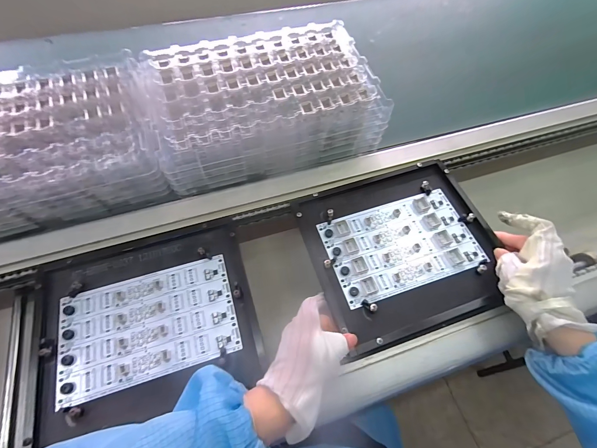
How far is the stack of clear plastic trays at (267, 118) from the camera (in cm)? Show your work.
Edges: (158, 153), (393, 104)
Actual size: about 38.5 cm
Size in pixels = sqrt((393 - 158)^2 + (153 - 104)^2) = 240 px
Focal length: about 290 px
Distance = focal length * actual size / size in pixels = 290 * 38.5 / 240 = 46.5 cm
